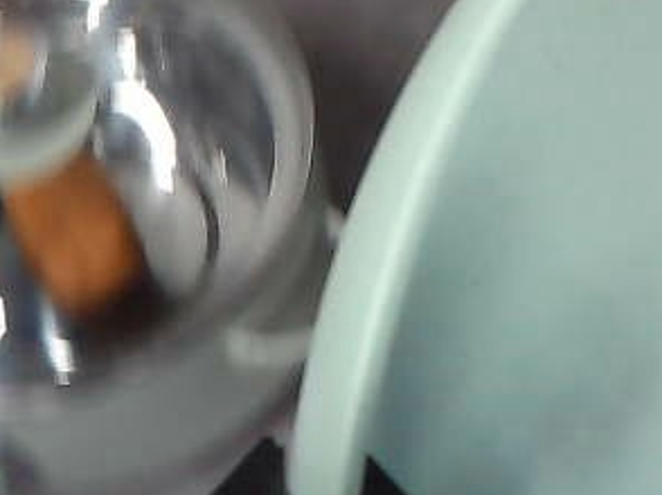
Of the pair the lidded steamer at pixel 52,219 and the surface at 190,147, the one farther out is the surface at 190,147.
The direct distance between the surface at 190,147 and the lidded steamer at pixel 52,219 works out to 0.097m.
Of the surface at 352,104 and the surface at 95,212, the lower depth value goes to the surface at 95,212.
In the real scene, the surface at 95,212 and the surface at 352,104 are separated by 0.195m, point to point.
Comparing the surface at 86,88 and the surface at 208,95, the smaller distance from the camera belongs to the surface at 86,88.
Of the surface at 194,480 and the surface at 361,232, the one nearer the lens is the surface at 361,232.
The vector from the surface at 208,95 to the surface at 86,88 has a length of 0.093m.
